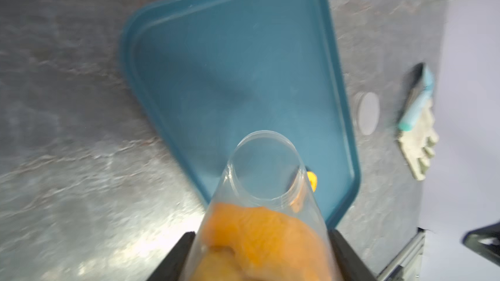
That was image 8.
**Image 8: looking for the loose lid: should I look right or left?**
Right

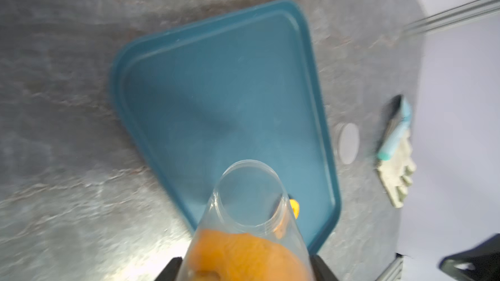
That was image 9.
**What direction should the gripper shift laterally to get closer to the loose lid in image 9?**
Right

